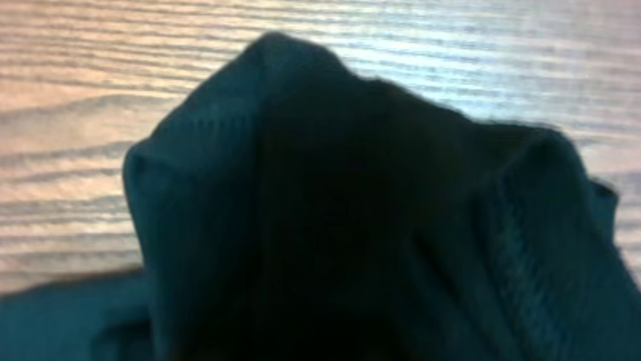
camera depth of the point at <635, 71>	18.9 cm
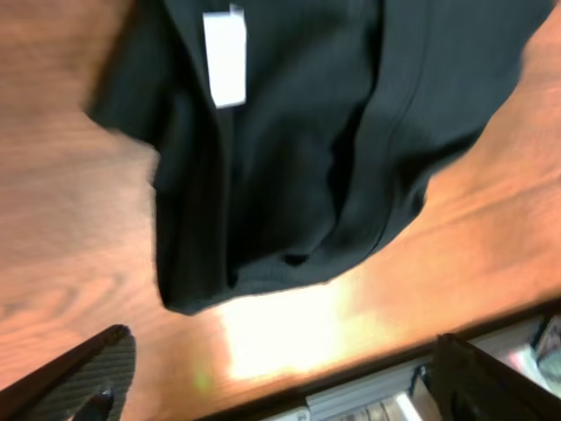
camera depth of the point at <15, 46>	17.5 cm
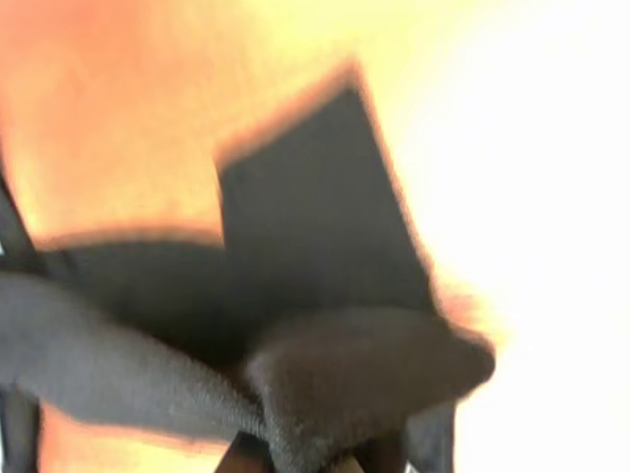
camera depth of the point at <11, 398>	60.3 cm
